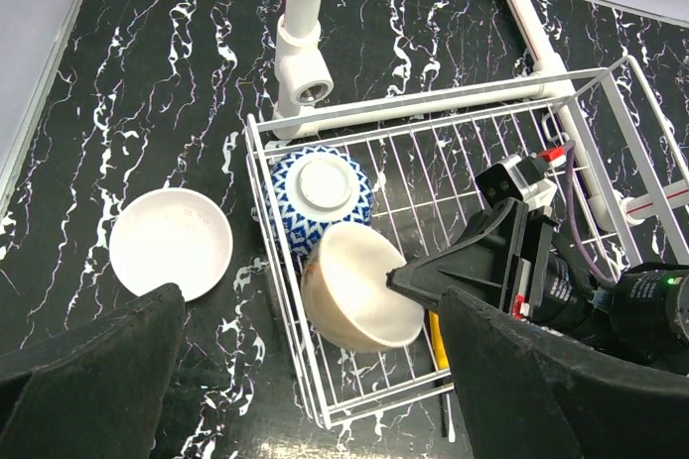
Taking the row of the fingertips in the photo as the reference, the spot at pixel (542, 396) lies below it.
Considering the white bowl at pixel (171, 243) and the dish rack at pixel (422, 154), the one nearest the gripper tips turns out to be the white bowl.
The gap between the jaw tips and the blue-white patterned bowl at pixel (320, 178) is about 0.247 m.
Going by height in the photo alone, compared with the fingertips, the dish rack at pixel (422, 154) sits higher.
